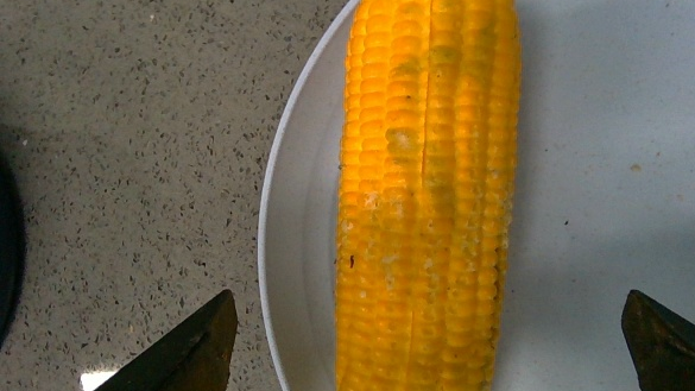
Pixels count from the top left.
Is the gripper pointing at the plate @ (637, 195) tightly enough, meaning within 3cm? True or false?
False.

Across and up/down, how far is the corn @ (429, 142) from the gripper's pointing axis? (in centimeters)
right: 0.4; up: 2.3

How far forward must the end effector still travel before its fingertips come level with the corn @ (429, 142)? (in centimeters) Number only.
3.3

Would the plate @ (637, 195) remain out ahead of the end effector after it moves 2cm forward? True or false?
True.

